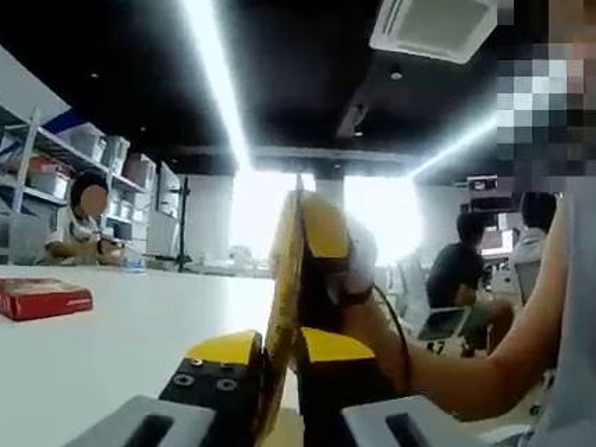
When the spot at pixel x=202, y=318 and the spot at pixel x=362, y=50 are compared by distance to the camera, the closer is the spot at pixel x=202, y=318.
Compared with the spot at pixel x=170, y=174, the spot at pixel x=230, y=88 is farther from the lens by 89 centimeters.
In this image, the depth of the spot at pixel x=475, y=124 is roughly 329 centimeters.
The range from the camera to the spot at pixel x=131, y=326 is 50 centimeters.
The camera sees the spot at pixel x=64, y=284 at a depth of 52 centimeters.
